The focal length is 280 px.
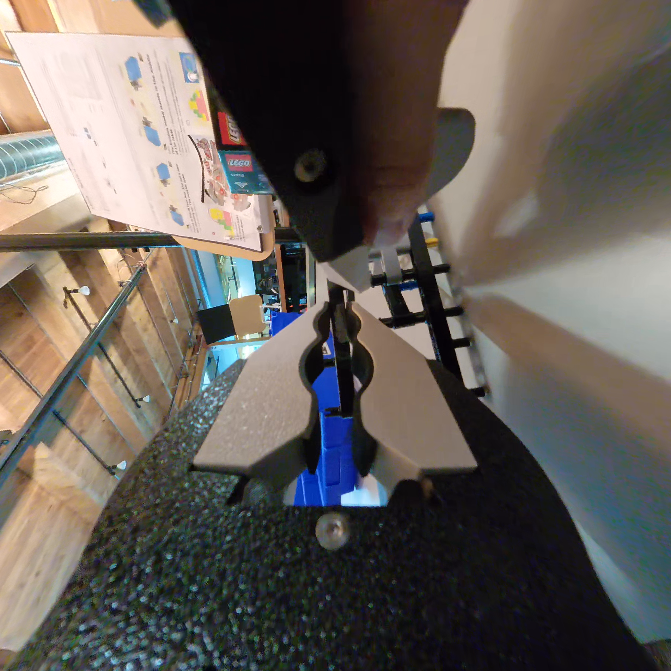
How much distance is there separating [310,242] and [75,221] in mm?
4327

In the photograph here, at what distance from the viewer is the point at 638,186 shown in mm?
69

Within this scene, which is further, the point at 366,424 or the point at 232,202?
the point at 232,202

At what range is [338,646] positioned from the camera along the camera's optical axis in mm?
38

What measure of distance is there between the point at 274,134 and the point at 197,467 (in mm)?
67

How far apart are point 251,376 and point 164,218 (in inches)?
24.35

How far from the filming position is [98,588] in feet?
0.152

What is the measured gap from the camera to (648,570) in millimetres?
74

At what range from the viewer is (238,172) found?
0.375 meters

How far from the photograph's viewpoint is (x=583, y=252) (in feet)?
0.271

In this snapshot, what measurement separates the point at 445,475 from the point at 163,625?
0.055 metres

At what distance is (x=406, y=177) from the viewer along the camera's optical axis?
0.065 metres

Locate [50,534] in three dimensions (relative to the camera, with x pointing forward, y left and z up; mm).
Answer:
(3067, 3077, -2149)

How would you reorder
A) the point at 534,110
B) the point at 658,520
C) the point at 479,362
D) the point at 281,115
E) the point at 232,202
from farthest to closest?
1. the point at 232,202
2. the point at 479,362
3. the point at 534,110
4. the point at 658,520
5. the point at 281,115

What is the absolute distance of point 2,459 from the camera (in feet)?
7.350

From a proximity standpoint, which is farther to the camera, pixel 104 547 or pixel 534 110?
pixel 534 110

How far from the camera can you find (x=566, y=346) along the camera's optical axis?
90mm

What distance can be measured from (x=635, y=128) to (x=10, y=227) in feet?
11.921

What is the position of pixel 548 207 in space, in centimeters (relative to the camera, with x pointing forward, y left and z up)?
(9.2, -6.9, 4.1)

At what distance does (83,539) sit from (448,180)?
17.451 ft

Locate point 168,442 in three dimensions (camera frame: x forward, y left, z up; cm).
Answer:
(6.9, 4.1, -2.6)

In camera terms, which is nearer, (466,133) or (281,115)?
(281,115)

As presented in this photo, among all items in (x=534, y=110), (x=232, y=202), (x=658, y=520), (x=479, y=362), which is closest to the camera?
(x=658, y=520)
